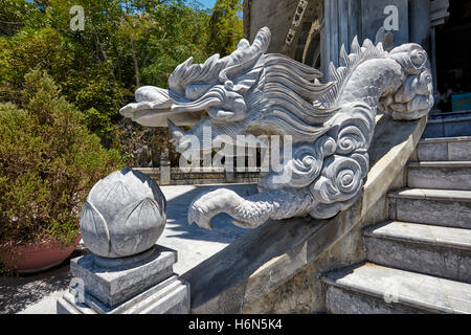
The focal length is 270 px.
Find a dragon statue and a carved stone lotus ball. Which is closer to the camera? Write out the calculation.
Dragon statue: pixel (292, 113), depth ~ 115.6 cm
Carved stone lotus ball: pixel (122, 215), depth ~ 94.6 cm
Compare the depths: 94.6 < 115.6
Closer to the camera: carved stone lotus ball
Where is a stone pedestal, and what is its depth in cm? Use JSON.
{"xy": [127, 285], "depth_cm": 91.4}
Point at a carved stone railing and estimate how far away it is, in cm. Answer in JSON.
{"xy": [304, 243], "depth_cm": 114.7}
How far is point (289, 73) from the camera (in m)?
1.133
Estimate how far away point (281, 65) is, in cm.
111.5
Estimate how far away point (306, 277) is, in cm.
119.3
